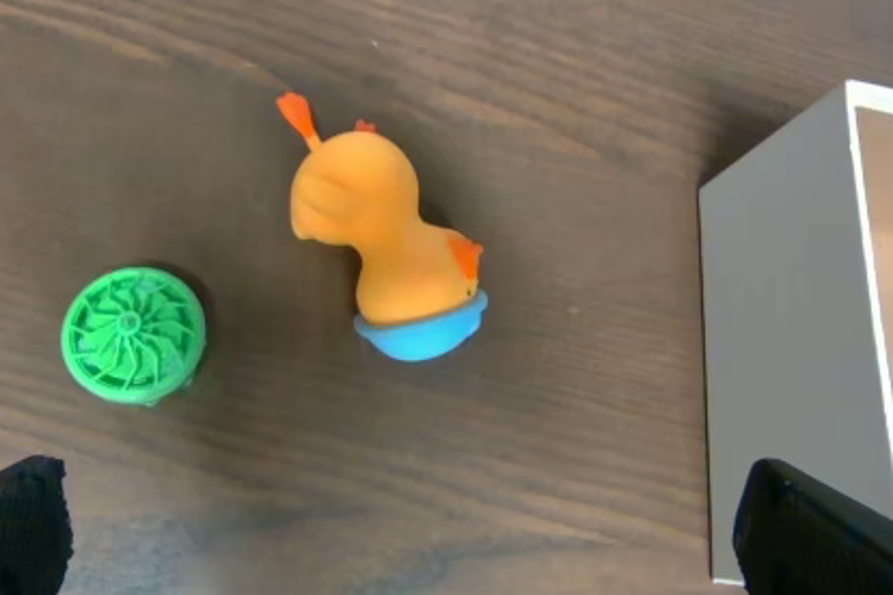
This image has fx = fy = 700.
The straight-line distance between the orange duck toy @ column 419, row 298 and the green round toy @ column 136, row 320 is one hundred six millimetres.
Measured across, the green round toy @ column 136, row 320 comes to fifty-one millimetres.
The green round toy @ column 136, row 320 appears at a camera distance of two hundred sixty millimetres.
